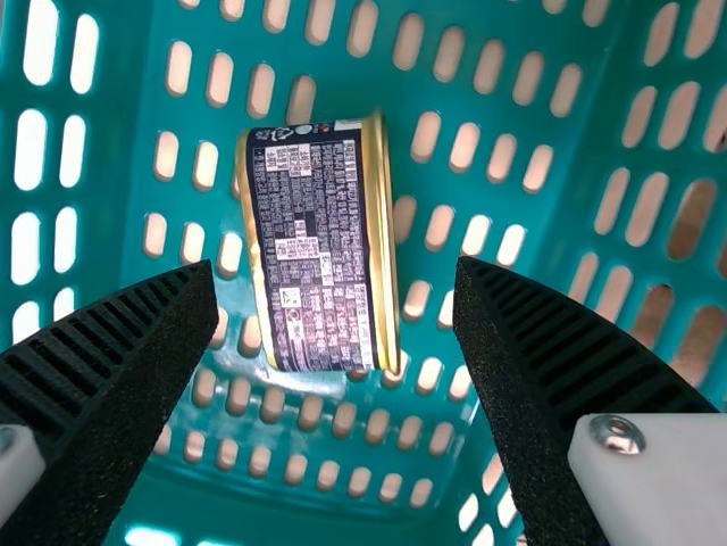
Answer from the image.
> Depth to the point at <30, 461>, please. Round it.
6 centimetres
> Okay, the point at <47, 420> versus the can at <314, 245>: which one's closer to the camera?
the point at <47, 420>
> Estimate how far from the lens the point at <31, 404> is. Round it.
7 centimetres
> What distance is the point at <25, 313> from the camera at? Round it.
16 centimetres
